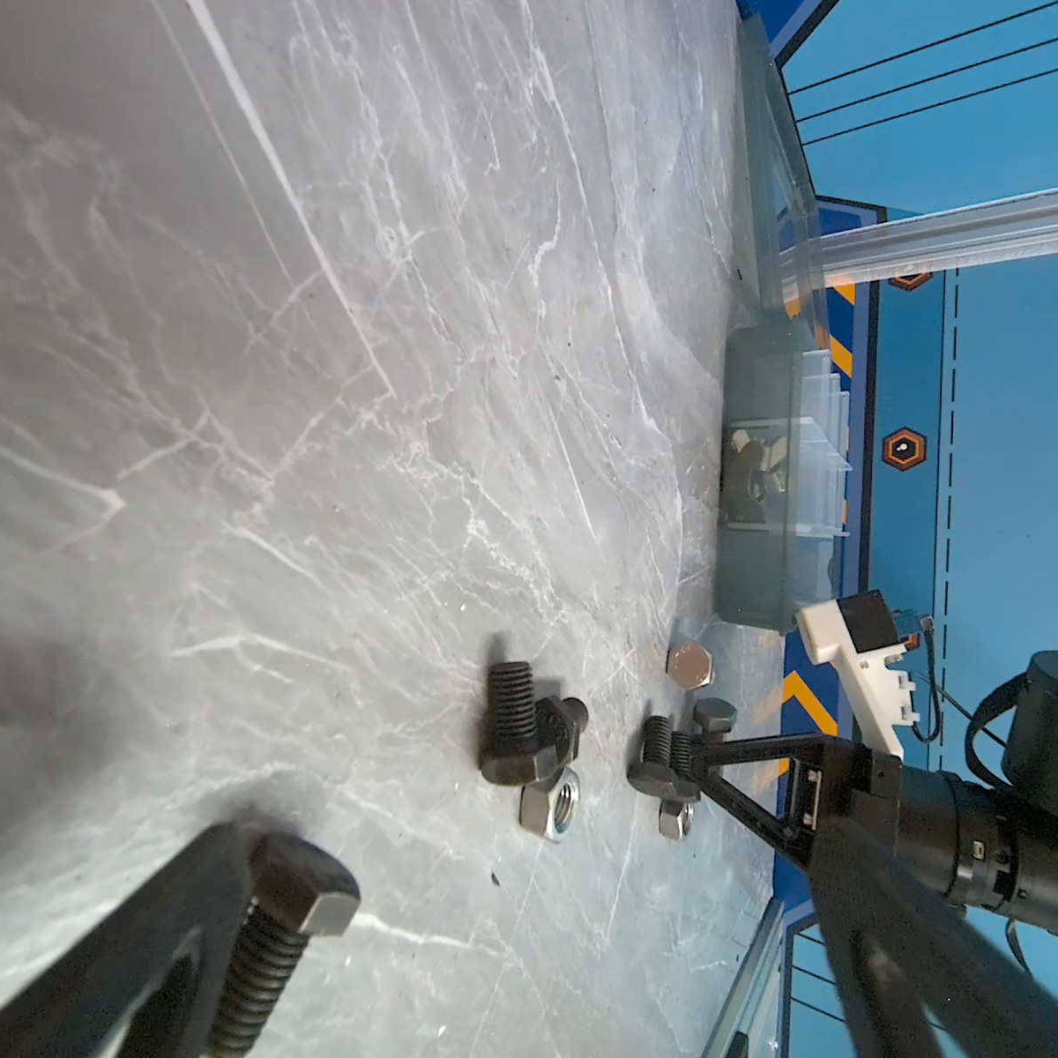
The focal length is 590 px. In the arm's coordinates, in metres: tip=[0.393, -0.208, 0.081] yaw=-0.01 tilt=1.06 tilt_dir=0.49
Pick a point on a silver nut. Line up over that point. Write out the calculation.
Silver nut: pixel (549, 799)
Going straight down, the gripper lands at: (267, 761)
Gap right in the picture ~ 0.101 m
Gap up in the picture ~ -0.048 m
Picture right, in the arm's axes = (cos(yaw), sin(yaw)) = (cos(-0.01), sin(-0.01)) = (1.000, -0.010)
Picture up, in the arm's axes = (-sin(yaw), cos(yaw)) = (0.010, 1.000)
Move = gap right * picture right + gap up * picture up = 0.101 * (1.000, -0.010) + (-0.048) * (0.010, 1.000) = (0.101, -0.049) m
Goal = tip + move = (0.393, -0.208) + (0.101, -0.049) = (0.494, -0.257) m
Length of the move = sqrt(0.101**2 + (-0.049)**2) = 0.112 m
Already lined up (within 0.02 m)? 0.112 >= 0.02, so no
